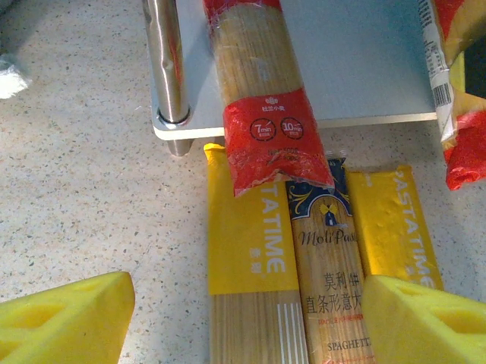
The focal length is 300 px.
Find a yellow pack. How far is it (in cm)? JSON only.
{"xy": [393, 239], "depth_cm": 28.7}
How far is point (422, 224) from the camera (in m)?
0.30
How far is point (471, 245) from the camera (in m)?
0.33
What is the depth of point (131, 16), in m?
0.39
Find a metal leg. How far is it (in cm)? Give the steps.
Pixel: (179, 148)
Edge pixels: (169, 148), (190, 147)
Span in pixels = √((190 − 169)² + (148 − 147)²) = 21 px
Real span ≈ 2.2 cm
Distance = focal length × real span ÷ span in pixels = 300 × 2.2 ÷ 21 = 31.4 cm
